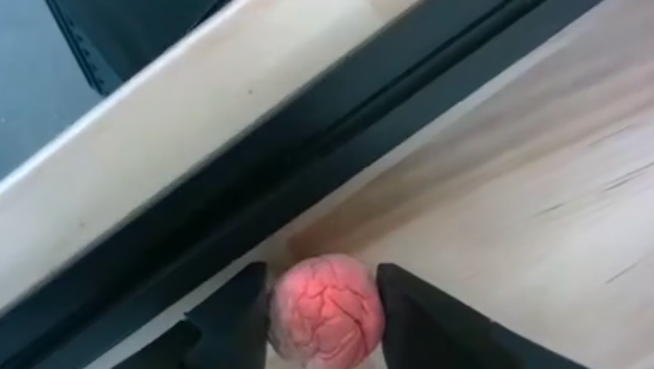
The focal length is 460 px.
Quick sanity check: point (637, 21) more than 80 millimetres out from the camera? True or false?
True.
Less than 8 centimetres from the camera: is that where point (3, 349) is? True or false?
False.
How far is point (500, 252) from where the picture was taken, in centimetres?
12.6 centimetres, roughly.
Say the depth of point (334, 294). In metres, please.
Looks like 0.095 metres.
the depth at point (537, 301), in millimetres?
132 millimetres from the camera.
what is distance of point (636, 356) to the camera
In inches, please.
5.3 inches or so.
